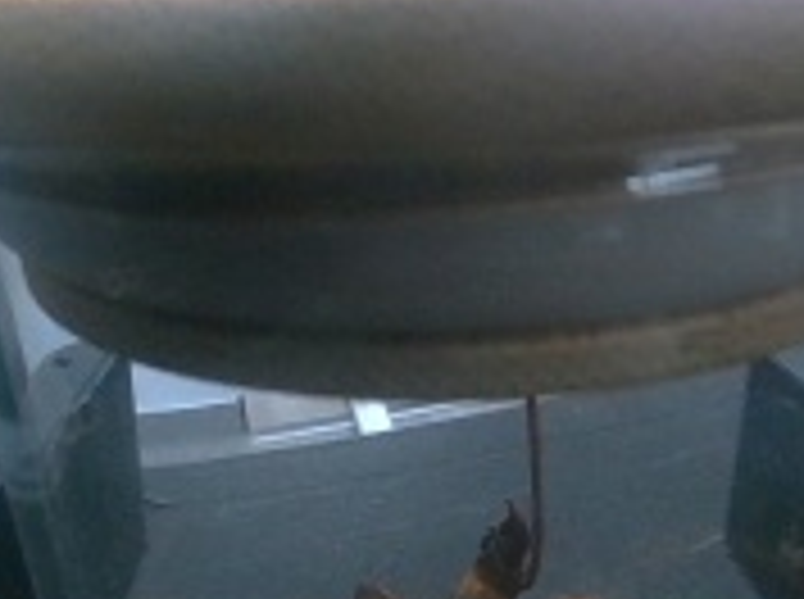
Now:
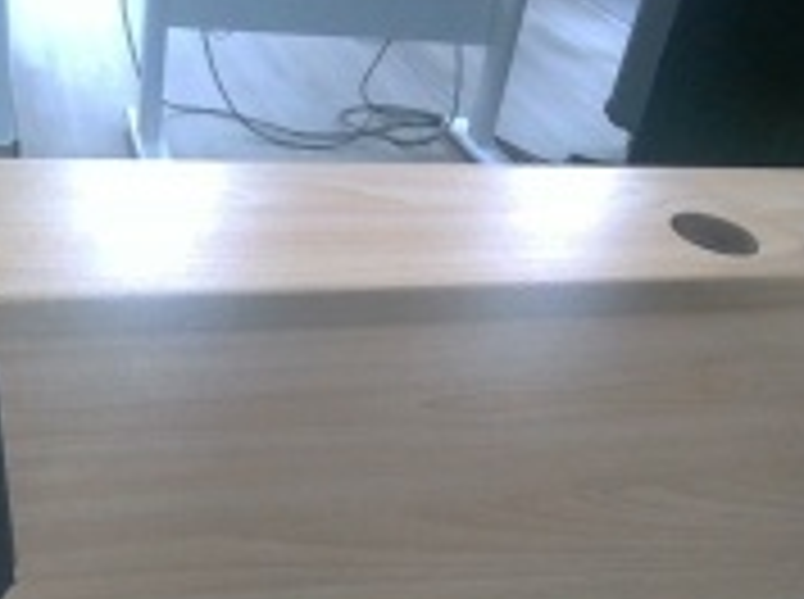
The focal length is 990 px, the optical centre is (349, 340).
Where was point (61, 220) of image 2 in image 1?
out of view
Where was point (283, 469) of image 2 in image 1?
out of view
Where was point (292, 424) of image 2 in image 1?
out of view
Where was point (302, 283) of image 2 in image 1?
out of view
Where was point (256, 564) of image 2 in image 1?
out of view
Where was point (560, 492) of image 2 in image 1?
out of view
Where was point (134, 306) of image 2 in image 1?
out of view
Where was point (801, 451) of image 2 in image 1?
out of view
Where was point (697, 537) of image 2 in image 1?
out of view
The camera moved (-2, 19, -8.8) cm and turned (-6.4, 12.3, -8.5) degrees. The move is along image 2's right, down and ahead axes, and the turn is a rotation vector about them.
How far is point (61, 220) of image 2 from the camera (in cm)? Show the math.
In image 1: out of view, so can't triangulate
Depth ≈ 38.8 cm
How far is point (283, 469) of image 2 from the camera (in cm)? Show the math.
In image 1: out of view, so can't triangulate
Depth ≈ 28.4 cm
